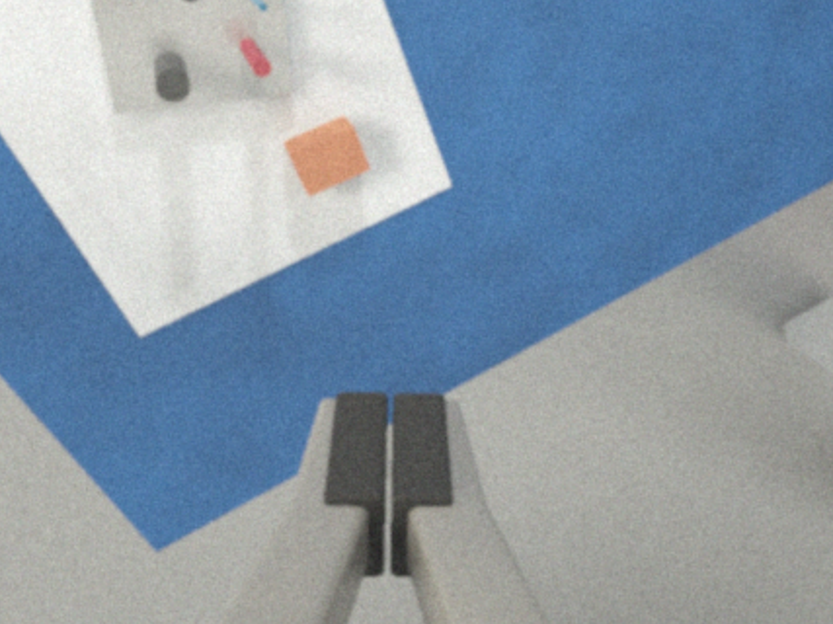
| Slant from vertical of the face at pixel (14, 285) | 90 deg |
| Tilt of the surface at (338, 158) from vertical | 90 deg |
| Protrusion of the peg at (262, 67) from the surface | 5.8 cm |
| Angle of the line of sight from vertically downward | 34 deg |
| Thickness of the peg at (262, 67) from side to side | 0.9 cm |
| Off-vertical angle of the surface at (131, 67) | 90 deg |
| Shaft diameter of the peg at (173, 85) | 1.7 cm |
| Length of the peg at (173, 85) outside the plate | 4.5 cm |
